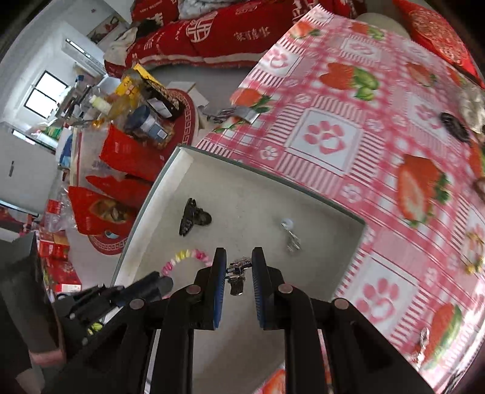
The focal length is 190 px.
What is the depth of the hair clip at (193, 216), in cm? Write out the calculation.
Physical span: about 3.7 cm
Edges: (178, 232), (202, 208)
Span in pixels = sqrt((202 - 178)^2 + (232 - 208)^2) = 34 px
Distance from the camera = focal length * physical span / span in pixels = 190 * 3.7 / 34 = 20.7 cm
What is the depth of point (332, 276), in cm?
13.8
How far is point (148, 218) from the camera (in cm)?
20.9
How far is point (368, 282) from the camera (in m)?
0.128
